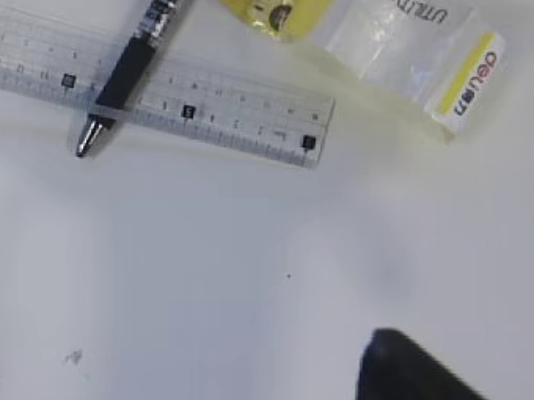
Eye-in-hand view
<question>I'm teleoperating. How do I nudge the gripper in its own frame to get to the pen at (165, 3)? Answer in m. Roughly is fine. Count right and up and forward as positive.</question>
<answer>+0.01, +0.01, +0.22</answer>
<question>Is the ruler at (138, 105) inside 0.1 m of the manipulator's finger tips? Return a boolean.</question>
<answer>False</answer>
